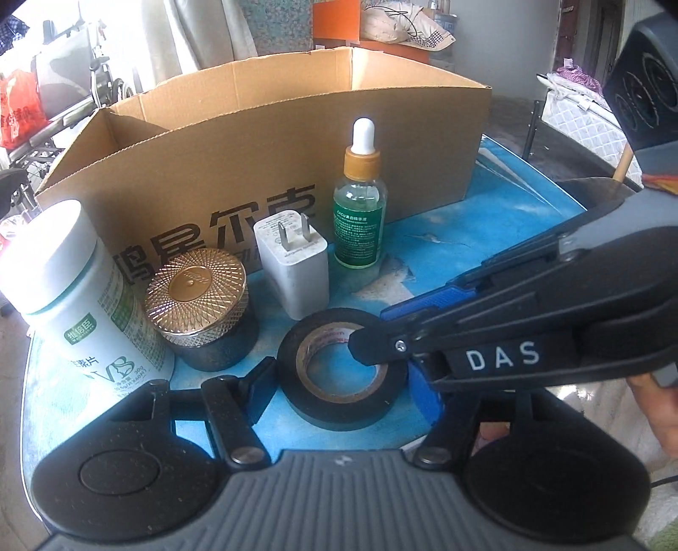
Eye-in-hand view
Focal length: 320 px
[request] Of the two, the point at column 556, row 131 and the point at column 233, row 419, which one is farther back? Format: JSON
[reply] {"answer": "point at column 556, row 131"}
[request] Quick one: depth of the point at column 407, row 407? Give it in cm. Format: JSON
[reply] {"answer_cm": 15.2}
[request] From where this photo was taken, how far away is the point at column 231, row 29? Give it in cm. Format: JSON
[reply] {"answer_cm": 93.1}
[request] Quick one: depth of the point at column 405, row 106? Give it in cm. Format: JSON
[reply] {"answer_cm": 18.2}
